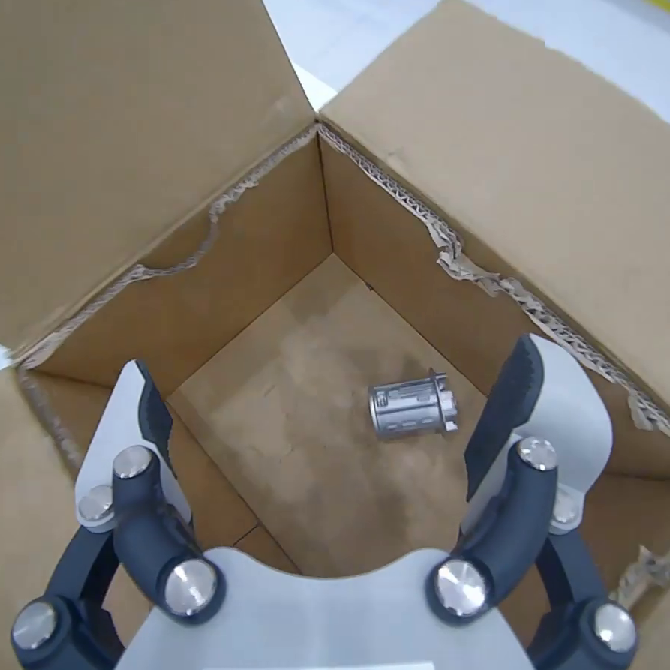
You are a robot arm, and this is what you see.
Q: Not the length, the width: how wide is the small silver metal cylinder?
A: 0.042 metres
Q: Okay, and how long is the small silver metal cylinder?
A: 0.069 metres
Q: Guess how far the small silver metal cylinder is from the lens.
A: 0.291 metres
